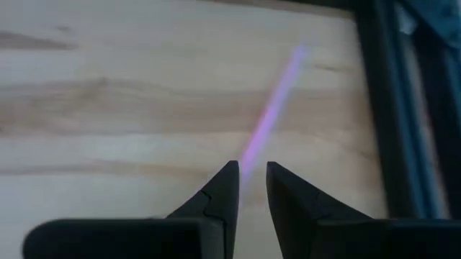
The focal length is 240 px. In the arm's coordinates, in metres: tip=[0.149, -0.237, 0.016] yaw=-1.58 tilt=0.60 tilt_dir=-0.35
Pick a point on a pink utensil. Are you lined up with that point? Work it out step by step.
Pink utensil: at (272, 108)
Spot straight below the gripper: (239, 172)
Error right in the picture ≈ 0.021 m
Error up in the picture ≈ 0.039 m
Picture right, in the arm's axes = (cos(yaw), sin(yaw)) = (cos(-1.58), sin(-1.58)) = (-0.009, -1.000)
Picture up, in the arm's axes = (-sin(yaw), cos(yaw)) = (1.000, -0.009)
Move = error right × picture right + error up × picture up = 0.021 × (-0.009, -1.000) + 0.039 × (1.000, -0.009) = (0.039, -0.021) m
Goal = tip + move = (0.149, -0.237) + (0.039, -0.021) = (0.188, -0.258) m
Distance to move = √(0.039² + (-0.021)²) = 0.044 m
Lined up (within 0.02 m)? 0.044 ≥ 0.02, so no
